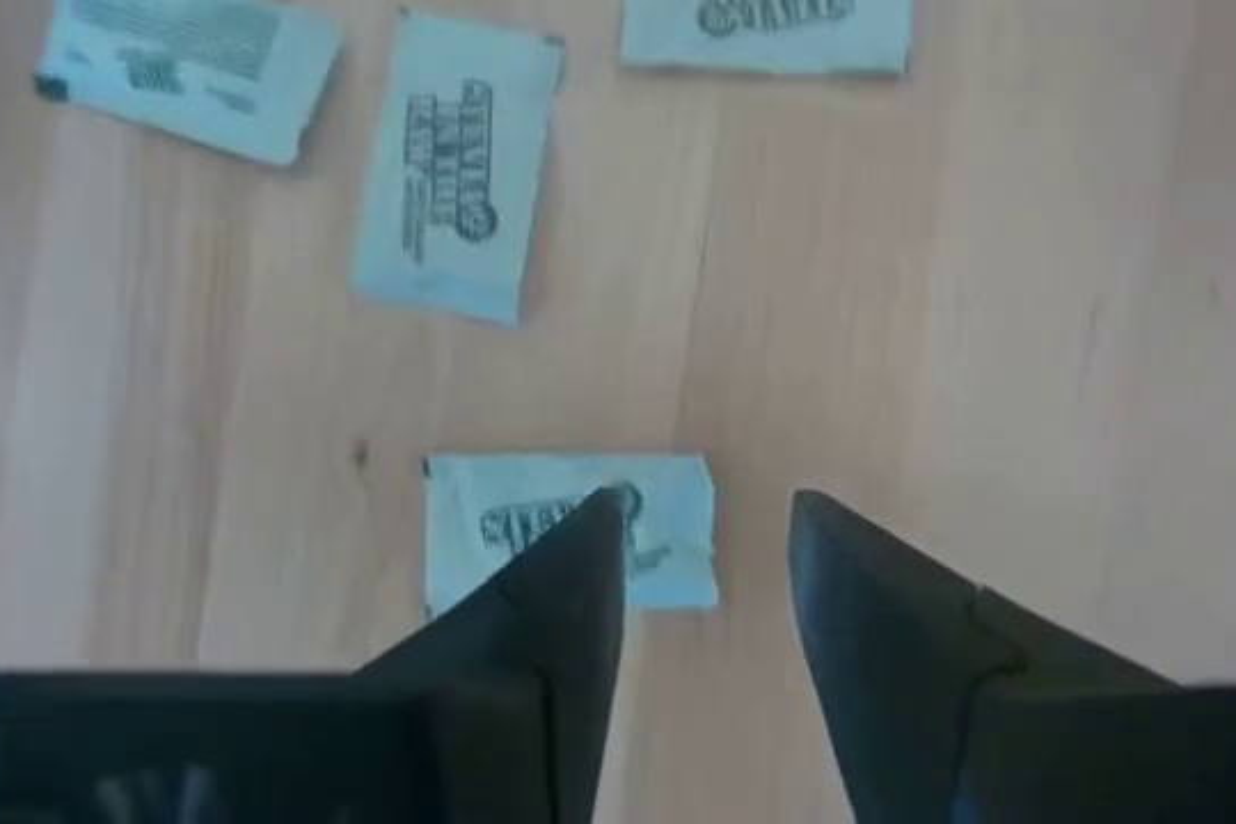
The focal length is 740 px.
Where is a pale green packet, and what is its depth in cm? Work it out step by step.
Position in the image: (472, 69)
Edges: (374, 153), (538, 181)
Apparent span = sqrt((538 - 374)**2 + (181 - 153)**2) = 166 px
Actual span ~ 3.5 cm
Depth = focal length * actual span / apparent span = 740 * 3.5 / 166 = 15.6 cm
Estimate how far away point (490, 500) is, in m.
0.154
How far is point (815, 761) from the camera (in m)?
0.153
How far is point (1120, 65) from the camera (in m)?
0.152
